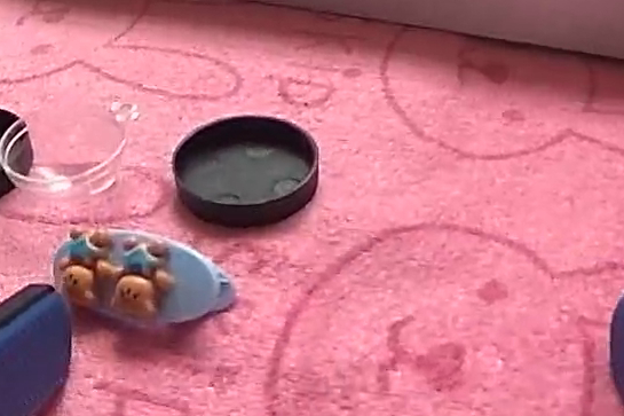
Seen from the reverse side of a transparent slide of this photo, which side of the light blue oval plastic clip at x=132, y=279 is the black cap at x=241, y=170 on: left or right? Return JSON. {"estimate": "left"}
Seen from the reverse side of a transparent slide of this photo, which side of the black cap at x=241, y=170 is the light blue oval plastic clip on: right or left? Return JSON. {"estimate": "right"}
